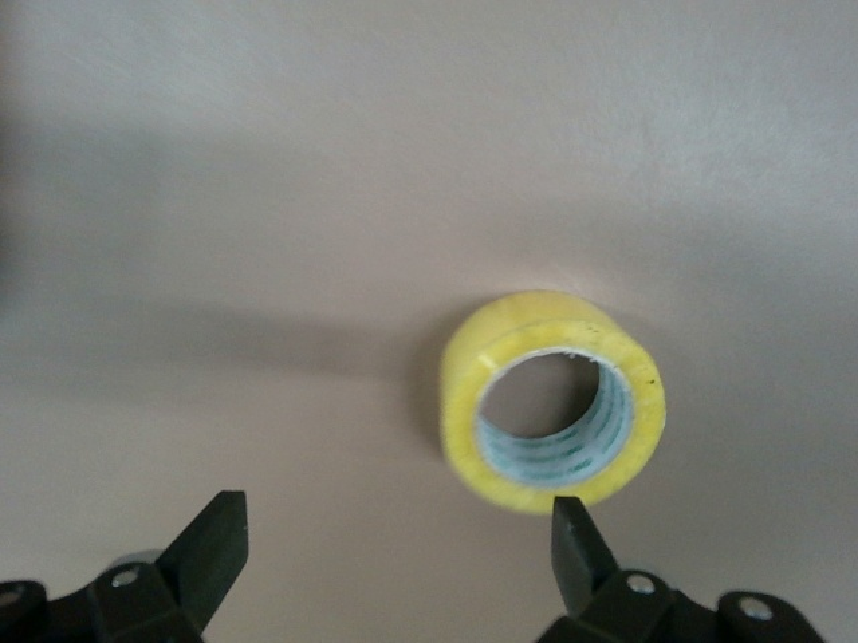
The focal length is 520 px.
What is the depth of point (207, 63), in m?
0.240
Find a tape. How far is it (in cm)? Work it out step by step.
Pixel: (587, 461)
Edges: (441, 401), (664, 401)
Span in pixels = 664 − 441 = 223 px
Physical span ≈ 10.8 cm
Depth = focal length × physical span / span in pixels = 520 × 10.8 / 223 = 25.2 cm
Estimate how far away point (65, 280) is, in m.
0.273
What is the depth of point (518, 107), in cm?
24.8
